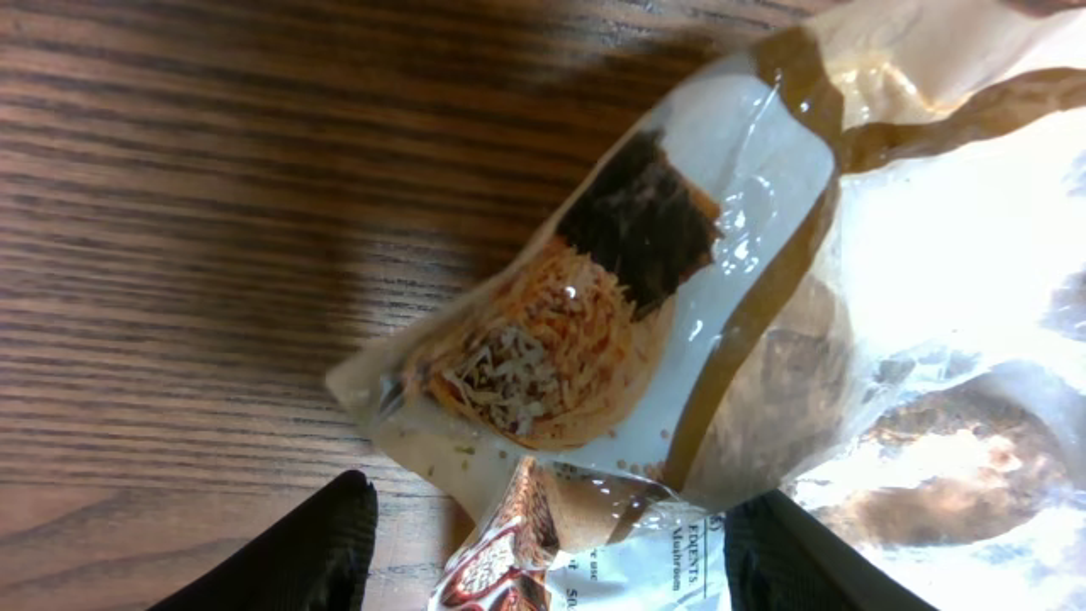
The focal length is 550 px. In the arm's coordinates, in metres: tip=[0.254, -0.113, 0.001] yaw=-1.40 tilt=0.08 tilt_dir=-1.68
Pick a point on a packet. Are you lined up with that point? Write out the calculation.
Packet: at (801, 270)
Going straight down, the gripper lands at: (538, 502)
Offset right in the picture ≈ 0.032 m
Offset up in the picture ≈ 0.046 m
Picture right, in the arm's axes = (cos(yaw), sin(yaw)) = (cos(-1.40), sin(-1.40)) = (0.170, -0.985)
Picture up, in the arm's axes = (-sin(yaw), cos(yaw)) = (0.985, 0.170)
Move = offset right × picture right + offset up × picture up = 0.032 × (0.170, -0.985) + 0.046 × (0.985, 0.170) = (0.051, -0.024) m
Target = tip + move = (0.254, -0.113) + (0.051, -0.024) = (0.305, -0.137) m
Length of the move = √(0.051² + (-0.024)²) = 0.056 m
Lined up (within 0.02 m)? 0.056 ≥ 0.02, so no
